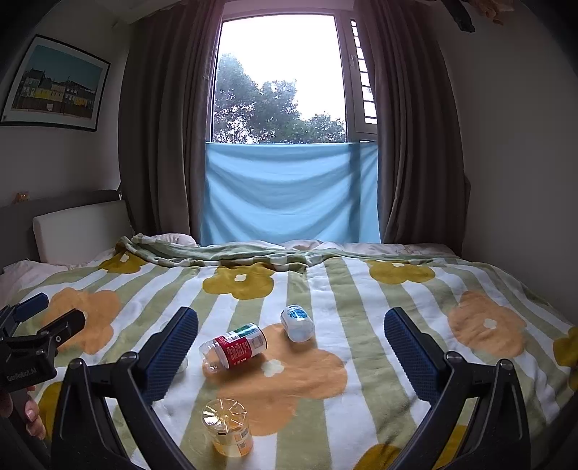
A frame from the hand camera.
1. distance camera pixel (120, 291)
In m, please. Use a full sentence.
Pixel (120, 291) lies at roughly 0.526 m from the camera.
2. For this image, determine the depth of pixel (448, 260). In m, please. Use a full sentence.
The depth at pixel (448, 260) is 0.729 m.
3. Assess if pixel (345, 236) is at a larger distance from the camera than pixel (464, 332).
Yes
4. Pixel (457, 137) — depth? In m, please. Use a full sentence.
In this image, the depth of pixel (457, 137) is roughly 0.881 m.
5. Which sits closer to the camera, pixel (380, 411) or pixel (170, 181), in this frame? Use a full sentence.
From the camera's viewpoint, the closer of pixel (380, 411) and pixel (170, 181) is pixel (380, 411).
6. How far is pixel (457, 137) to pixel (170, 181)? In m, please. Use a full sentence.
The estimated distance from pixel (170, 181) to pixel (457, 137) is 1.611 m.
